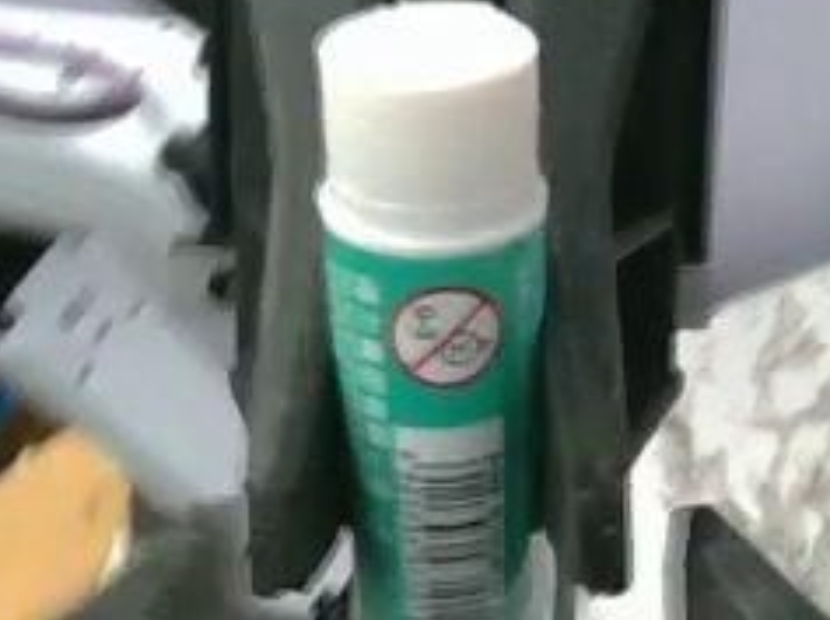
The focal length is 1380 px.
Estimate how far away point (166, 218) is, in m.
0.371
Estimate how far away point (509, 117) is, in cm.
10.7
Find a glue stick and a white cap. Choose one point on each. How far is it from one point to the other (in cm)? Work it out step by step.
Glue stick: at (429, 201), depth ~ 10.8 cm
White cap: at (429, 99), depth ~ 10.3 cm
Gap in the image plane ~ 0.7 cm
Depth gap = 10.8 - 10.3 = 0.5 cm
Distance = sqrt(gap in the image plane**2 + depth gap**2) = sqrt(0.7**2 + 0.5**2) = 0.9 cm
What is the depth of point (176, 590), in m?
0.119
